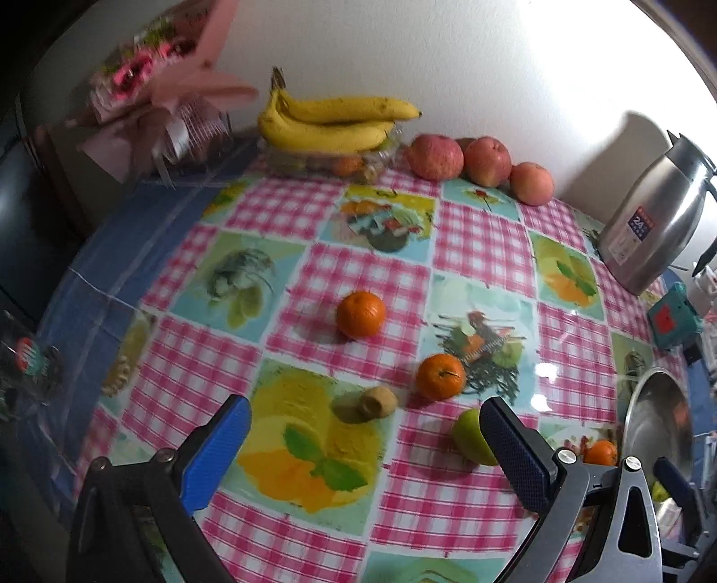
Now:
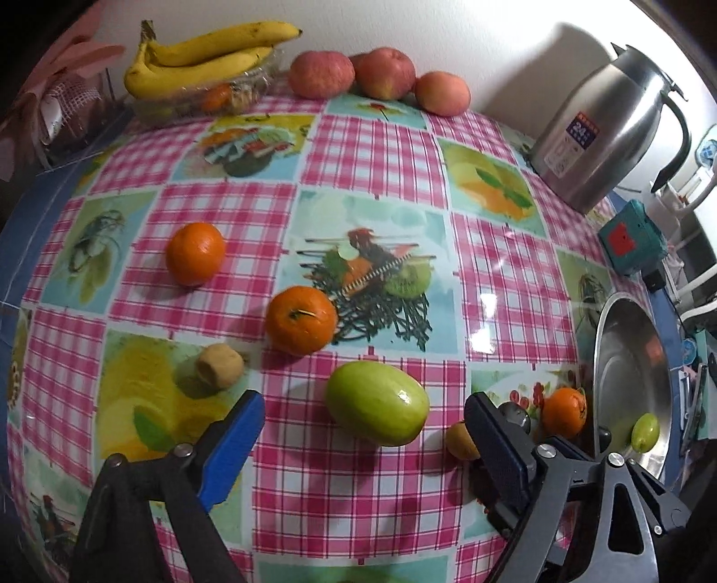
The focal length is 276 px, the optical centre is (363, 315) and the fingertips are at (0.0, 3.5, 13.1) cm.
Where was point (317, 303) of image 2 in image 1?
[457, 367]
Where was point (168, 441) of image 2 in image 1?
[317, 453]
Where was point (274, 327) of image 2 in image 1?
[426, 380]
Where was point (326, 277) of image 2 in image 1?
[453, 347]
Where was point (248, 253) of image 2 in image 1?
[396, 320]
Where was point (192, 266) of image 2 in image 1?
[364, 327]
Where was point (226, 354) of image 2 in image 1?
[389, 394]
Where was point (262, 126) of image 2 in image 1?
[393, 203]
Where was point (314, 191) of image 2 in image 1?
[443, 276]
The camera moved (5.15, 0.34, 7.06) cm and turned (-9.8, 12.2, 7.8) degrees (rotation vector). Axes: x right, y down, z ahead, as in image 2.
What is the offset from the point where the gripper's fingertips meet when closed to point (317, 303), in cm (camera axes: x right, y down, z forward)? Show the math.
Match in image 1: (457, 367)
Lens distortion: too large to triangulate
Depth ≈ 13.4 cm
Right of the camera = (x - centre x) × depth / focal length = (317 - 363) × 13.4 / 276 = -2.2 cm
Down from the camera = (y - centre y) × depth / focal length = (303 - 315) × 13.4 / 276 = -0.6 cm
Offset = (right, down, depth) - fingertips = (-2.2, -0.6, 13.4) - (0.0, 3.5, 13.1) = (-2.2, -4.1, 0.3) cm
Is that point where the fingertips would close? no
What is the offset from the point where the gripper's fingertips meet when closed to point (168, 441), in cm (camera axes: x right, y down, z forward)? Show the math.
Match in image 1: (317, 453)
Lens distortion: too large to triangulate
Depth ≈ 11.8 cm
Right of the camera ≈ -11.3 cm
Down from the camera ≈ 7.2 cm
Offset = (right, down, depth) - fingertips = (-11.3, 7.2, 11.8) - (0.0, 3.5, 13.1) = (-11.3, 3.7, -1.3) cm
Is that point where the fingertips would close? no
